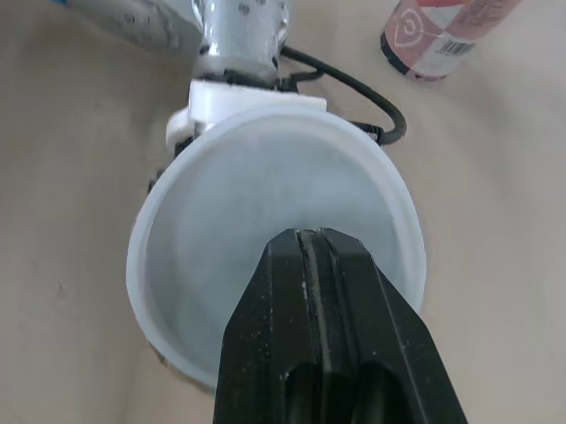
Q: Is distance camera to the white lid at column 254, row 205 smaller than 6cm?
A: No
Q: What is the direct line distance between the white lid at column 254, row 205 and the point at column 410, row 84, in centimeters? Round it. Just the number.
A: 23
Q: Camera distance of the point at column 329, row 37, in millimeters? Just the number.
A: 282
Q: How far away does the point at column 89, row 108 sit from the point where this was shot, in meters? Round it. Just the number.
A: 0.23
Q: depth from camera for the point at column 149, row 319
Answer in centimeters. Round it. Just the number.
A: 9
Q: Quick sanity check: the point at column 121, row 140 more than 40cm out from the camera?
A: No
